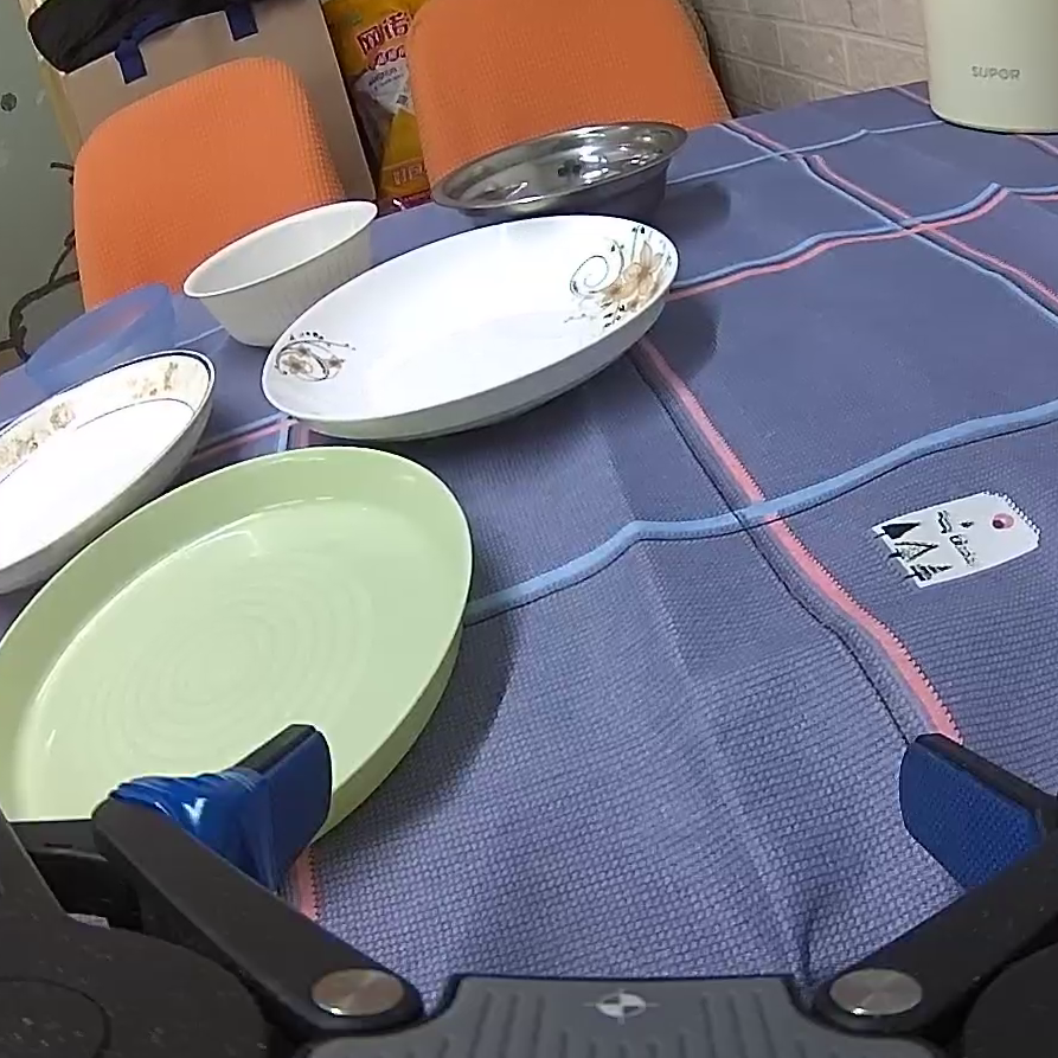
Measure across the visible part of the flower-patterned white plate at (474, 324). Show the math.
Real size ≈ 17.2 cm
Edge pixels: (270, 401), (679, 257)
Size in pixels = √((679 - 270)² + (401 - 257)²) = 434 px
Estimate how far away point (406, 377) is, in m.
0.370
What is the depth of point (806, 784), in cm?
17.5
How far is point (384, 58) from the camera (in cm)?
118.7
